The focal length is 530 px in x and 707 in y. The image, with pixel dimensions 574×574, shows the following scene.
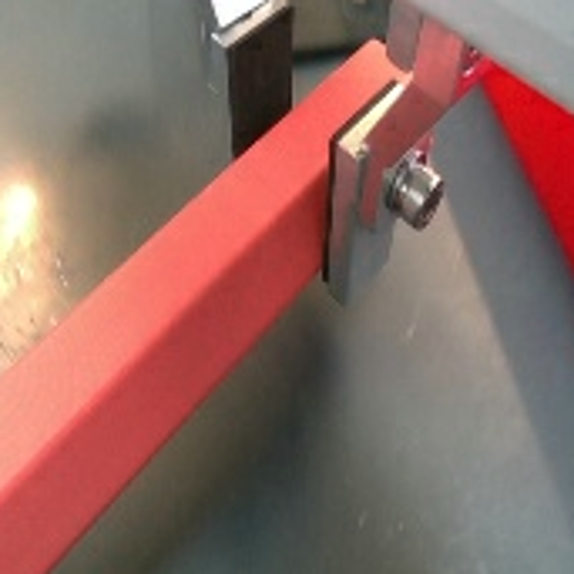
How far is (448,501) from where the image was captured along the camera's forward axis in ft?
0.484

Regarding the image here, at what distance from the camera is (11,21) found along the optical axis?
10.28 inches

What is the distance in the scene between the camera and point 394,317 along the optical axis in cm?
17.8

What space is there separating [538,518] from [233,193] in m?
0.108

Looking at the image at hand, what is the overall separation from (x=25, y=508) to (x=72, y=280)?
96mm

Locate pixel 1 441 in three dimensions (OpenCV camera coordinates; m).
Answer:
(-0.055, 0.022, 0.099)

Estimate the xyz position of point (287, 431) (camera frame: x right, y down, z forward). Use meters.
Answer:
(0.000, 0.033, 0.157)

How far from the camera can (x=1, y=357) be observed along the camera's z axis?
168 millimetres

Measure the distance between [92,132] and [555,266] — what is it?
187mm

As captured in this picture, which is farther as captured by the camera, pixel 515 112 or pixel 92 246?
pixel 515 112

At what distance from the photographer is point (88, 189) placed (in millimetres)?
206

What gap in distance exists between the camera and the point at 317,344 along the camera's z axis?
0.565 ft

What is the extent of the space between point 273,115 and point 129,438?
0.085 meters

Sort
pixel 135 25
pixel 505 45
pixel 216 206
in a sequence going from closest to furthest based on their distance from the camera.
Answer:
1. pixel 505 45
2. pixel 216 206
3. pixel 135 25

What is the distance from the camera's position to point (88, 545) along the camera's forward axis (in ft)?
0.460

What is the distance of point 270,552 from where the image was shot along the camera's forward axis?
0.459 feet

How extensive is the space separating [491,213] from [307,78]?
0.307ft

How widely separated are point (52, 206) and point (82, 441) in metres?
0.119

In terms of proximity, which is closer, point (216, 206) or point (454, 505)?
point (216, 206)

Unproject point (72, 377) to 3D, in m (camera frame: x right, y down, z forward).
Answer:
(-0.044, 0.014, 0.106)

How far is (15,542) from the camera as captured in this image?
0.099 meters

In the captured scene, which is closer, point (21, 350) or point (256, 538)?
point (256, 538)

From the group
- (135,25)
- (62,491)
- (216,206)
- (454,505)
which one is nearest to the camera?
(62,491)
